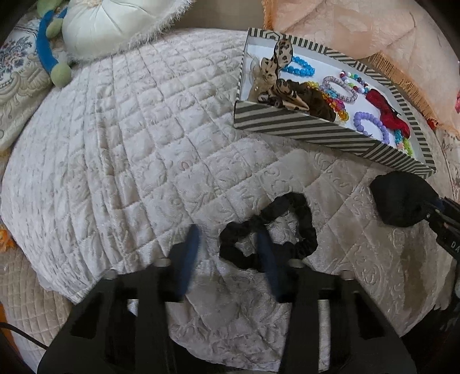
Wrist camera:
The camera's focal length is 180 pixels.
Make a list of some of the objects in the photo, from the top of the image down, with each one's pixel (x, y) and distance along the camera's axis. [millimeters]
1. colorful bead bracelet: [307, 70]; 201 mm
2. colorful bead bracelet: [344, 75]; 215 mm
3. silver bracelet: [327, 80]; 199 mm
4. leopard print bow: [267, 87]; 151 mm
5. colorful bead bracelet: [337, 105]; 158 mm
6. brown scrunchie: [319, 108]; 154 mm
7. striped box: [249, 116]; 141 mm
8. black scrunchie: [234, 232]; 118 mm

